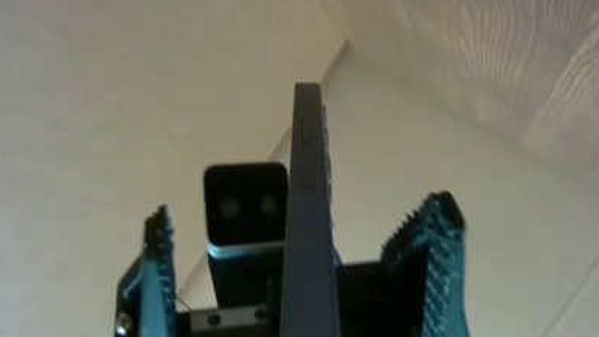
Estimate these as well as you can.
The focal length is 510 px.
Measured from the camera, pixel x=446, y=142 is 1014 millimetres away.
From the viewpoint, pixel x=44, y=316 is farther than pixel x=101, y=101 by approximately 126 millimetres.
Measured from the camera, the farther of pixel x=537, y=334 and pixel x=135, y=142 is pixel x=537, y=334.
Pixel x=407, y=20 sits 660 millimetres from the camera.
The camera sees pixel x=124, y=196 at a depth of 696 millimetres.
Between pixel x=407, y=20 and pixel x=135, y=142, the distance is 381 millimetres.
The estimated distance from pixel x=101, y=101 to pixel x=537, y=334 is 913 millimetres.
